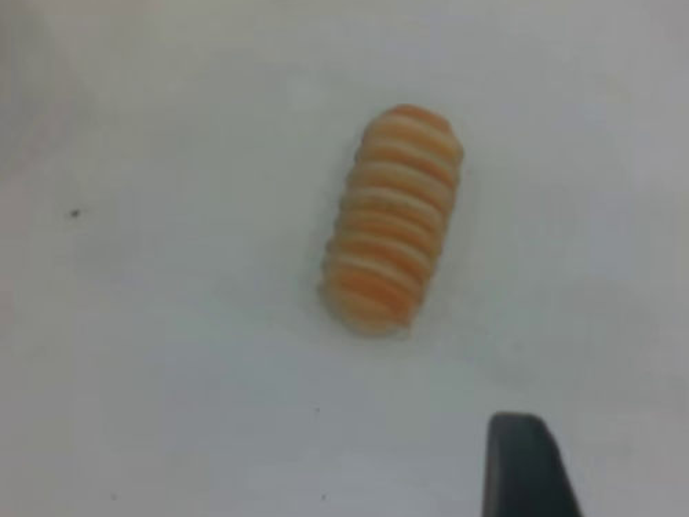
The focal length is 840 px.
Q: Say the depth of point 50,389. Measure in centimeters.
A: 45 cm
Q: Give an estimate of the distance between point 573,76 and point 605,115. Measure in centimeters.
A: 4 cm
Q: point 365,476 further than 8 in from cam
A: Yes
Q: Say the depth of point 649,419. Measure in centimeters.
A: 46 cm
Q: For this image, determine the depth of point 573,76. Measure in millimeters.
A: 570 mm
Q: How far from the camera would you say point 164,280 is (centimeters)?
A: 49 cm
